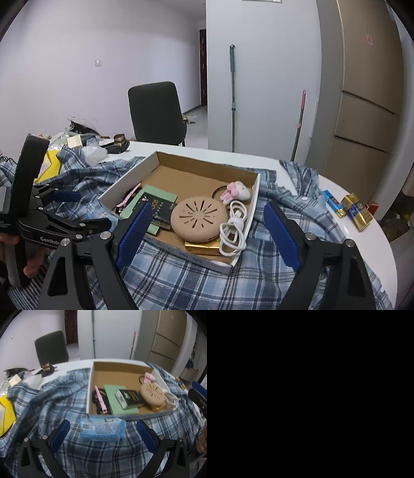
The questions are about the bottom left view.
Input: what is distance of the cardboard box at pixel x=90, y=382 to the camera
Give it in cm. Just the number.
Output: 18.7
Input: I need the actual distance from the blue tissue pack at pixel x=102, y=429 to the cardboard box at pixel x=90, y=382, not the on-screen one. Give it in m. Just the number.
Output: 0.113
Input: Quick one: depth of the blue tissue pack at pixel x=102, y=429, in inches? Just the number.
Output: 4.8
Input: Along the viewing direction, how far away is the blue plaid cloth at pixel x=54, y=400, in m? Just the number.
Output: 0.175
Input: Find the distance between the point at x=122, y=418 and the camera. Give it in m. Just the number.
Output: 0.148
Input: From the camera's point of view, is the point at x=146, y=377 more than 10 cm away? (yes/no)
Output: Yes.
